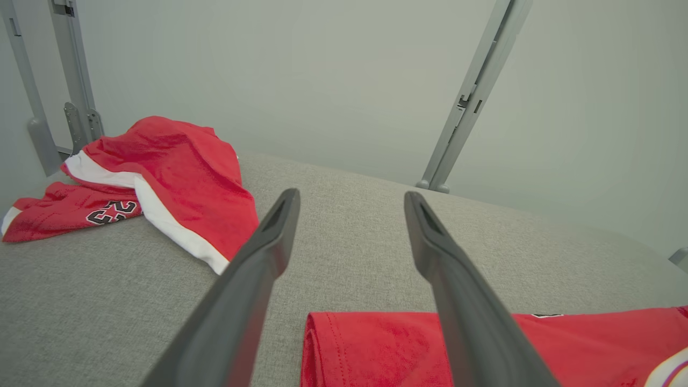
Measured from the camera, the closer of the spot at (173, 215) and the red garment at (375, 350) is the red garment at (375, 350).
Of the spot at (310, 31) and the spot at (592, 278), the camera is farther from the spot at (310, 31).
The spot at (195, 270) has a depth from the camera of 22.5 centimeters.
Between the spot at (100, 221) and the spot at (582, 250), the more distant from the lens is the spot at (582, 250).
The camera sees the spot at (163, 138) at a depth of 29.0 centimeters.
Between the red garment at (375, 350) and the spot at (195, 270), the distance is 16.3 centimeters.
